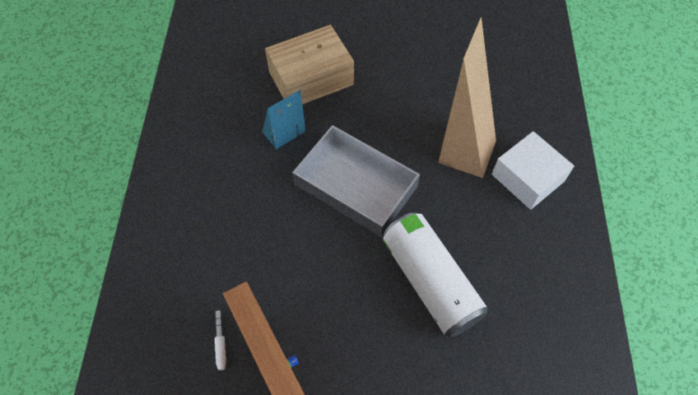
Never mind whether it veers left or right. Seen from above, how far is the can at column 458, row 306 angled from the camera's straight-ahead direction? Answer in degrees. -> 29°
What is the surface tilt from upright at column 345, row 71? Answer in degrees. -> 0°
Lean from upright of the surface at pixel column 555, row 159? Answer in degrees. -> 90°
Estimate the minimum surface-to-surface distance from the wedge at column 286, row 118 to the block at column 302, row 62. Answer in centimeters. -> 1 cm
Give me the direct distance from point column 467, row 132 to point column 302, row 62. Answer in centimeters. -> 24 cm
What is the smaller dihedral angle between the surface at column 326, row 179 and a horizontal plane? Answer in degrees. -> 0°
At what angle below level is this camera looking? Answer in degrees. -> 62°
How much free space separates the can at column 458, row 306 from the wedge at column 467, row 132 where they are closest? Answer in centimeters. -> 9 cm
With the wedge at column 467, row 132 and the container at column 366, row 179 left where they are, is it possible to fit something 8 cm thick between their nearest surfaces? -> no
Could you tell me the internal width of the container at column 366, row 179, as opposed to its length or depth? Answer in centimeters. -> 8 cm
